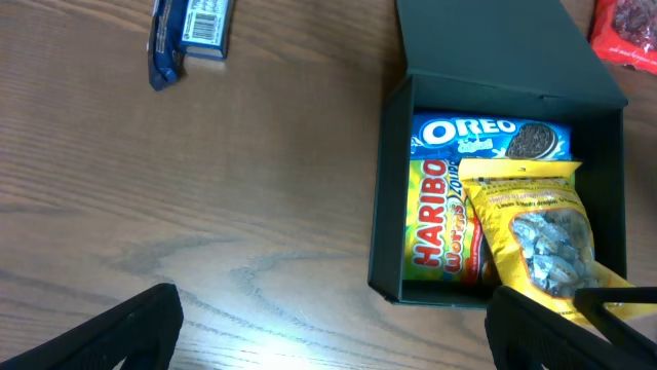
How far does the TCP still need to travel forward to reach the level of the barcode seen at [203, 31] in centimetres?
27.0 cm
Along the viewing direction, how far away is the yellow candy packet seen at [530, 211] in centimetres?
28.9 cm
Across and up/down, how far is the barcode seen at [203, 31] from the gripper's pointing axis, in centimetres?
left: 11.9 cm and up: 6.5 cm
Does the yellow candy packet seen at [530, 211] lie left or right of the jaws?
right
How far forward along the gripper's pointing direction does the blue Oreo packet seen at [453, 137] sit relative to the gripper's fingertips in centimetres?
22.0 cm
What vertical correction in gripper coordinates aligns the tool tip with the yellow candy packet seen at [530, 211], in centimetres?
down: 7.5 cm
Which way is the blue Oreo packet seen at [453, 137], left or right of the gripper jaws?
right
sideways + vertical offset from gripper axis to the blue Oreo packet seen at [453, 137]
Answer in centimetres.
right: 11.1 cm and down: 2.1 cm
